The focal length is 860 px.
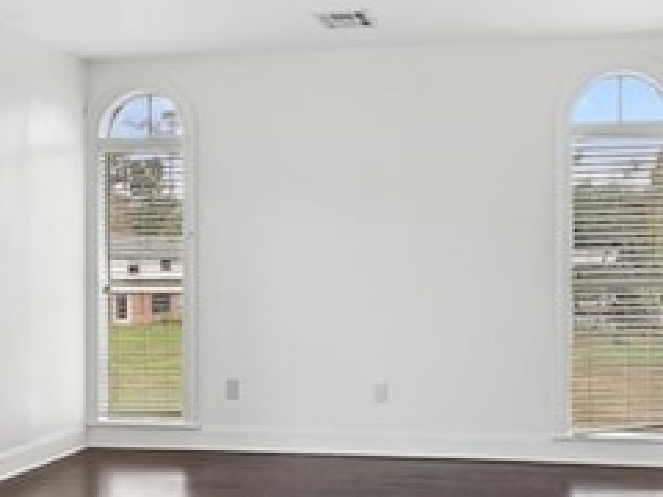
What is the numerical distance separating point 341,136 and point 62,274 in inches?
78.0

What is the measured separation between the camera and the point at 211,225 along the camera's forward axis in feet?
18.7

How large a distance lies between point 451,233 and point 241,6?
6.01ft

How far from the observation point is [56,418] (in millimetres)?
5545

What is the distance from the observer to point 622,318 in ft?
16.6

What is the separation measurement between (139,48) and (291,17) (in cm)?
121

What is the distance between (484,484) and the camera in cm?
463

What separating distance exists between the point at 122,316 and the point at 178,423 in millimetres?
818

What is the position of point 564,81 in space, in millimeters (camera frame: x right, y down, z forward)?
(1427, -1012, 5132)

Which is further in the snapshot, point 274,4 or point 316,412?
point 316,412

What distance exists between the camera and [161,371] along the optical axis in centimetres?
580

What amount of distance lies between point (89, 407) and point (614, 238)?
3.59 m

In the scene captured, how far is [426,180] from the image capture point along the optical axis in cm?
534

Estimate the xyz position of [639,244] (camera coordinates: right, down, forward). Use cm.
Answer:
(185, -2, 502)

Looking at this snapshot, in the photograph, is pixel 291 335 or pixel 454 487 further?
pixel 291 335

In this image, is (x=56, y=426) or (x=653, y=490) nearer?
(x=653, y=490)

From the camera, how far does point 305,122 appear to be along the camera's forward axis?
5.55 metres

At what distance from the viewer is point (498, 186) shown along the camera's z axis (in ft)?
17.2

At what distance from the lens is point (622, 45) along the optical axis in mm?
5041

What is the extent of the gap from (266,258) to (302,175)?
22.9 inches

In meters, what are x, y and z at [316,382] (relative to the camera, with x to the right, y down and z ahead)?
(-0.08, 0.86, 5.51)
